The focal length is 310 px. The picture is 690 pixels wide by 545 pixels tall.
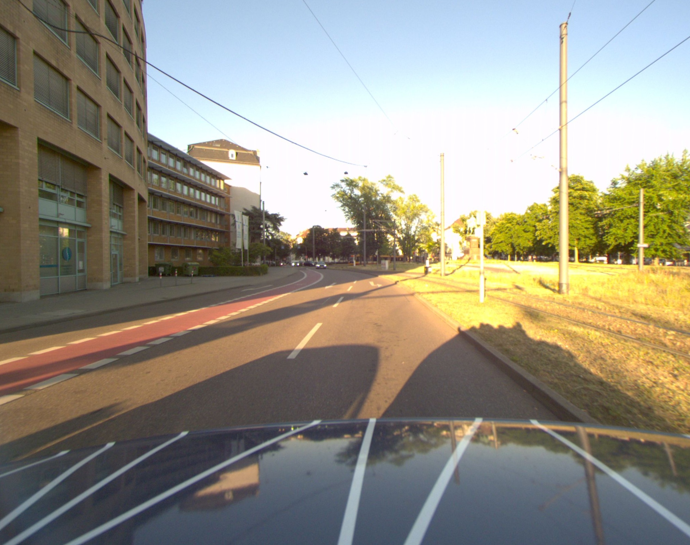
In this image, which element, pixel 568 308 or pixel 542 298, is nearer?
pixel 568 308

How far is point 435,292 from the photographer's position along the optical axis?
14940mm

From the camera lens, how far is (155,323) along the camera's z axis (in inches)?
399

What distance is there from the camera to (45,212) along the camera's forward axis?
15.6 m

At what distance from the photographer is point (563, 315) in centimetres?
879

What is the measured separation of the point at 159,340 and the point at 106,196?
52.6ft

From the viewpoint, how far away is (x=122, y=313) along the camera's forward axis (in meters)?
12.6

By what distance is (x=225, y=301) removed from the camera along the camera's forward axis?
1528 cm

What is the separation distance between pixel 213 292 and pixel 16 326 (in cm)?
963

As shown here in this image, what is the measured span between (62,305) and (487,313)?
15.6m

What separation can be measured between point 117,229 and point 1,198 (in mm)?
9926

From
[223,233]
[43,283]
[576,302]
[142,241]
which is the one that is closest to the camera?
[576,302]

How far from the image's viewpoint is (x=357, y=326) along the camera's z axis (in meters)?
8.10

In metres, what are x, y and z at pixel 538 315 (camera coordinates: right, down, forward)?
(5.73, 1.26, 8.76)

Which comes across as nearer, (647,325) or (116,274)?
(647,325)

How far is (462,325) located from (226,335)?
18.4 feet

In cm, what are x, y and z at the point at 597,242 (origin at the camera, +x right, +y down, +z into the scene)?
(4480, -528, 5113)

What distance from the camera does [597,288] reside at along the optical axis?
14.3 m

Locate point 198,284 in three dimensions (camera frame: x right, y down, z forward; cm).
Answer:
(-1023, 79, 2347)

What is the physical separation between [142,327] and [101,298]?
767cm

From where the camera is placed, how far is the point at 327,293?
56.2 feet

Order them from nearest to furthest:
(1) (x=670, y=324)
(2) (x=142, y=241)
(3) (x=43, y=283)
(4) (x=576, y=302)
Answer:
(1) (x=670, y=324), (4) (x=576, y=302), (3) (x=43, y=283), (2) (x=142, y=241)
